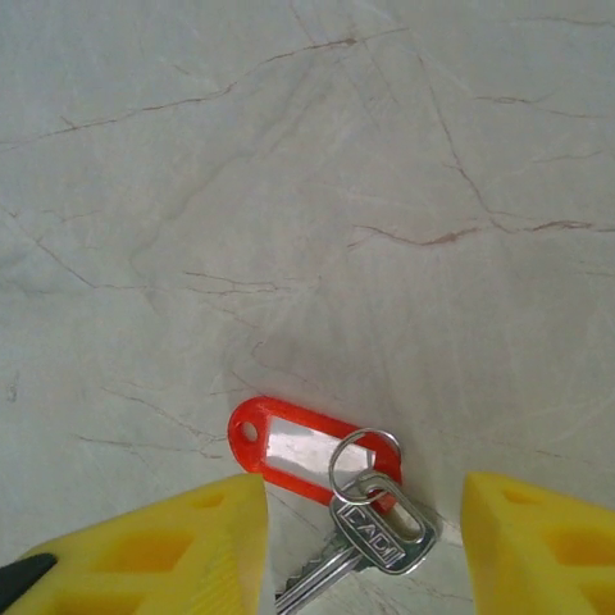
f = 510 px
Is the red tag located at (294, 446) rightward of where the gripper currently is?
No.
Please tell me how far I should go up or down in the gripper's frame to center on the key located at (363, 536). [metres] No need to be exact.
Down: 0.03 m.
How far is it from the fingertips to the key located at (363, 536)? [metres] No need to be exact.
0.03 m.
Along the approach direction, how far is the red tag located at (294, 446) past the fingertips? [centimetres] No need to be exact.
3 cm.
